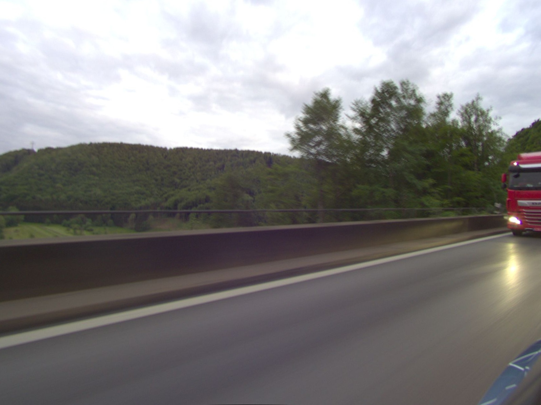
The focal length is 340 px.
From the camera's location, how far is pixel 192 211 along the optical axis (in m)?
6.16

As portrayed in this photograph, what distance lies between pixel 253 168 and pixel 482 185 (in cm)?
3242

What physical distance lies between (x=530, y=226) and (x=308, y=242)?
12873mm

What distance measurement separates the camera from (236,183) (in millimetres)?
57320

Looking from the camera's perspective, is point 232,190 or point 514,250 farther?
point 232,190

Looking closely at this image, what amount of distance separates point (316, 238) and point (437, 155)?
170 feet

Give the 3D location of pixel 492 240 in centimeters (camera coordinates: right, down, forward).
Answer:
(867, 142, 1374)

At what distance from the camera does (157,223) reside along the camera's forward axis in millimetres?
5635

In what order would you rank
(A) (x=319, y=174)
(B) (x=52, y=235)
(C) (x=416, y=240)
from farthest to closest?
1. (A) (x=319, y=174)
2. (C) (x=416, y=240)
3. (B) (x=52, y=235)

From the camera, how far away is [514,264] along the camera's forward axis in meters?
8.34

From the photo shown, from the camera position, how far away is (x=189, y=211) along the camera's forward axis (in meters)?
6.09

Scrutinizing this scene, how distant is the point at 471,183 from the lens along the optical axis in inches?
1884

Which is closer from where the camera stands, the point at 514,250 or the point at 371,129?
the point at 514,250

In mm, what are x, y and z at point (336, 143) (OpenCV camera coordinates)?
(9019, -7725, 46380)

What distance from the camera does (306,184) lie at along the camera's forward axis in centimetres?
4901

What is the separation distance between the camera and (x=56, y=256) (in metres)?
4.46

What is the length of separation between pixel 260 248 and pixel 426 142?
51801 mm

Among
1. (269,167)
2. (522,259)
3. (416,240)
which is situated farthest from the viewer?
(269,167)

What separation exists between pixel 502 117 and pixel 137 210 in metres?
65.4

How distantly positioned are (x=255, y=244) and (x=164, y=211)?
6.78 feet

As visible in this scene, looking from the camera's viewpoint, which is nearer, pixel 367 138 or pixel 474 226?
pixel 474 226

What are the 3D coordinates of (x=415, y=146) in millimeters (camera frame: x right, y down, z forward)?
(19440, -7227, 46522)

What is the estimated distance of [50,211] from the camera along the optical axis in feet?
14.9
